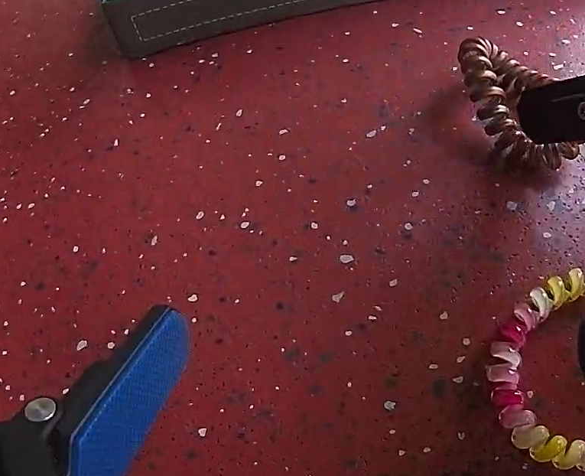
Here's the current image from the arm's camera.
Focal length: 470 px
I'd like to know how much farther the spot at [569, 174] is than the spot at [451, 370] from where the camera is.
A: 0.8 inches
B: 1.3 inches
A: 0.8 inches
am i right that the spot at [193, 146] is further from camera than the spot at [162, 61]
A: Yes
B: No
B: No
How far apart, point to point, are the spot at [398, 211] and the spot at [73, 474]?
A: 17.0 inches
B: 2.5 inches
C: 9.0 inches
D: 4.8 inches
D: 4.8 inches
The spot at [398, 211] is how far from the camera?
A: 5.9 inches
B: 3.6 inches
A: 5.9 inches
